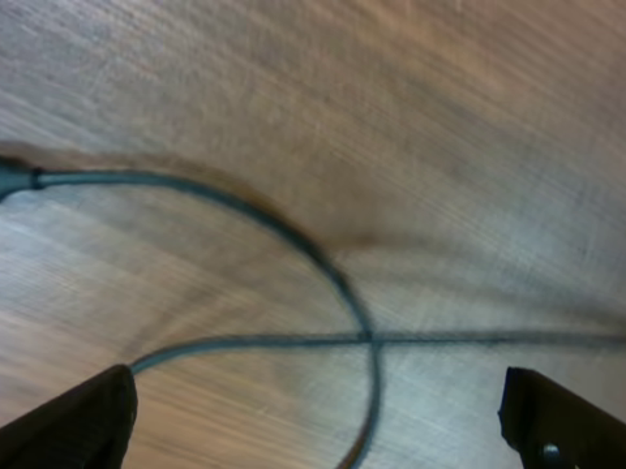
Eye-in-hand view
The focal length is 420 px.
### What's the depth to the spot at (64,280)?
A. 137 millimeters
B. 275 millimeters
A. 137 millimeters

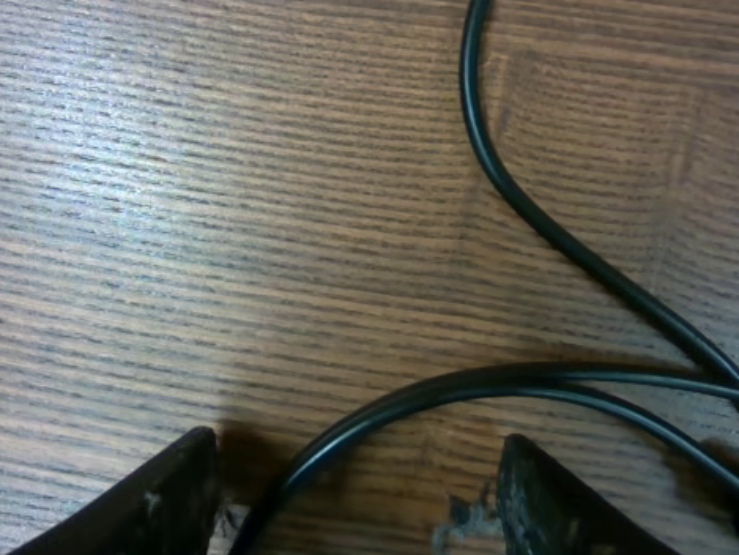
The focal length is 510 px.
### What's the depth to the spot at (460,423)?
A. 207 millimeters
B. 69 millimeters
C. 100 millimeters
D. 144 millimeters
C. 100 millimeters

